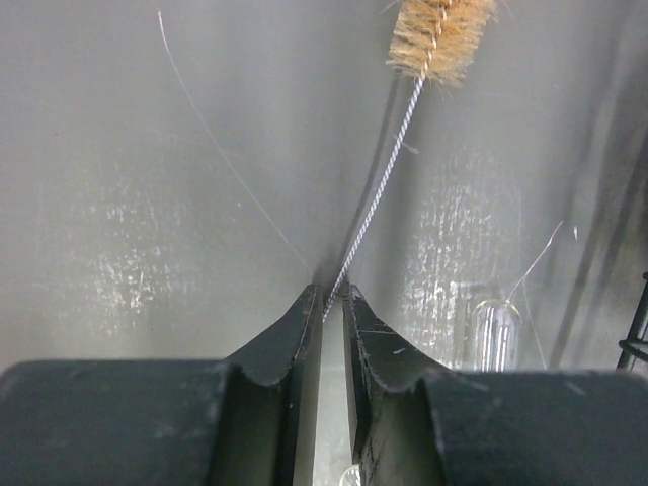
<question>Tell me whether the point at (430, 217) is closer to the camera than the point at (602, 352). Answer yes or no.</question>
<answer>yes</answer>
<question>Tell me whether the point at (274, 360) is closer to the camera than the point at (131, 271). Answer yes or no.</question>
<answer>yes</answer>
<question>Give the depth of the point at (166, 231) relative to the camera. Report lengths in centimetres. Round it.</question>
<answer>14 cm</answer>
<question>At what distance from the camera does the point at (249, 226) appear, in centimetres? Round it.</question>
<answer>14 cm</answer>
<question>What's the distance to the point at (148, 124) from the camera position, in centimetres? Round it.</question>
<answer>13 cm</answer>
